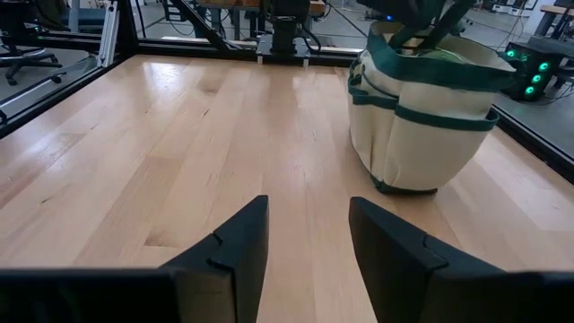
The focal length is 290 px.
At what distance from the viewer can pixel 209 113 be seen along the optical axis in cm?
45.4

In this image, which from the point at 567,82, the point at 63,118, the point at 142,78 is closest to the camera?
the point at 63,118

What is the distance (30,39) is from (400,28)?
0.814 metres

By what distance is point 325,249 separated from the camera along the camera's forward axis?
0.253 meters

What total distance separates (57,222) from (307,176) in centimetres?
24.5

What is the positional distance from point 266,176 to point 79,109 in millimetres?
324

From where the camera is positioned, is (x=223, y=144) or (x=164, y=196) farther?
(x=223, y=144)

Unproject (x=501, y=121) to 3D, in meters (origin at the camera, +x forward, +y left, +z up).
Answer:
(0.482, -0.362, 0.066)

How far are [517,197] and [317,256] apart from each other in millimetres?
256

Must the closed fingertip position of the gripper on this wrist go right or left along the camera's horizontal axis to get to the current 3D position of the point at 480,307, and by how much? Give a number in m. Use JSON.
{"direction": "right", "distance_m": 0.020}

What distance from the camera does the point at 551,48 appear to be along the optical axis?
9.886 ft

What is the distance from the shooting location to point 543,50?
9.624 ft

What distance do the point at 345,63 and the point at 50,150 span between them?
598mm

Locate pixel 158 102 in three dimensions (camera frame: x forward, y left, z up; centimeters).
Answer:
(47.2, 20.8, 9.5)

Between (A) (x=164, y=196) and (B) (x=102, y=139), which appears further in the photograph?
(B) (x=102, y=139)

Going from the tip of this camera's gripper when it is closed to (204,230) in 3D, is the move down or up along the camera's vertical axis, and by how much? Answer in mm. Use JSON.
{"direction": "down", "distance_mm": 44}

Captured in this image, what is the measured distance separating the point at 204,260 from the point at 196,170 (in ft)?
0.934

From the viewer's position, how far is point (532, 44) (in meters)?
3.096

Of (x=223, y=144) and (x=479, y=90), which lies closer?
(x=479, y=90)

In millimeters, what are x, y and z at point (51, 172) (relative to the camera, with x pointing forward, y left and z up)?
(313, 255, -13)

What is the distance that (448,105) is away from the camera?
242mm

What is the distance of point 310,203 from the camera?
0.301 meters

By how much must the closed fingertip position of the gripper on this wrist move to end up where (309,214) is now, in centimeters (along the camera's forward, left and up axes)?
(17.8, -1.3, -3.4)

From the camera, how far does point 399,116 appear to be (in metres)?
0.263

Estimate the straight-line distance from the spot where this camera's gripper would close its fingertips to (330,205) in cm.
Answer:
19.6

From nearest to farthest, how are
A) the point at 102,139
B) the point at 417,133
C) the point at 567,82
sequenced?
1. the point at 417,133
2. the point at 102,139
3. the point at 567,82

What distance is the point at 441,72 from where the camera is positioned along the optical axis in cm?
23.1
